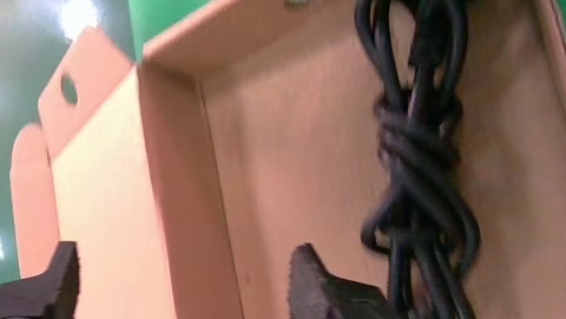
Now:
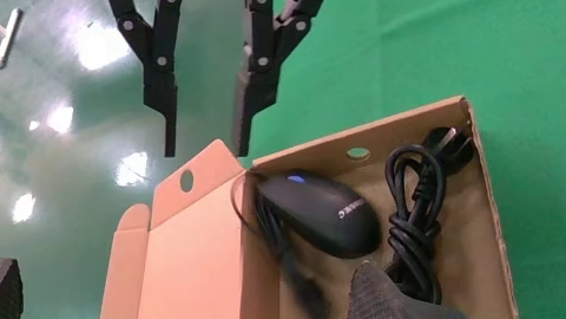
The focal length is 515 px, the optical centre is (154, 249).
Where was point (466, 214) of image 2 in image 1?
[506, 68]
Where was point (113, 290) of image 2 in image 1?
[30, 250]
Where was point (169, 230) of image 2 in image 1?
[70, 162]
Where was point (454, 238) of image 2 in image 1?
[487, 117]
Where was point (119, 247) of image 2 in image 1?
[23, 191]
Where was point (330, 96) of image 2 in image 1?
out of view
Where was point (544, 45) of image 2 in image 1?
out of view
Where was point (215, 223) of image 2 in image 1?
[118, 153]
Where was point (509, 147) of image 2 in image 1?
out of view
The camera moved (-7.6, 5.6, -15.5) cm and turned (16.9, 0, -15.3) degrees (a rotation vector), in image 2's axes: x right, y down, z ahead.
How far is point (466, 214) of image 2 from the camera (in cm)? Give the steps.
Match in image 1: (506, 68)
Lens distortion: small
With the camera's turn undone = (506, 68) rotated by (-16.9, 0, 15.3) degrees = (509, 319)
Shift in y = 319 - 214 = 105 px
Pixels from centre = 319 - 249 = 70 px
Depth = (focal length * move down - pixels from centre * move ahead) / shift = (515 * 5.6 - 70 * (-15.5)) / 105 = (2884 - (-1085)) / 105 = 3969 / 105 = 37.8 cm
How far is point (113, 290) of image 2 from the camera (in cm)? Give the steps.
Match in image 1: (30, 250)
Lens distortion: small
With the camera's turn undone = (30, 250) rotated by (-16.9, 0, 15.3) degrees = (9, 370)
Shift in x = 9 - 113 = -104 px
Pixels from centre = 9 - 154 = -145 px
Depth = (focal length * move right - pixels from centre * move ahead) / shift = (515 * (-7.6) - (-145) * (-15.5)) / (-104) = (-3914 - 2247.5) / (-104) = -6161.5 / (-104) = 59.2 cm
